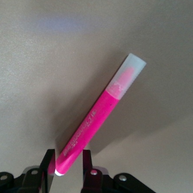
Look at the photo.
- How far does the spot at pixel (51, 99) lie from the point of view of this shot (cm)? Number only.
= 14.7
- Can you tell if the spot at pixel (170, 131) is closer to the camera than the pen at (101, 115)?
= no
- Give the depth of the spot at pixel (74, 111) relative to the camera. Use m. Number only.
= 0.154
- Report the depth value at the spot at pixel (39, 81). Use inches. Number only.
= 5.5
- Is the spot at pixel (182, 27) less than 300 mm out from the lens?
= yes
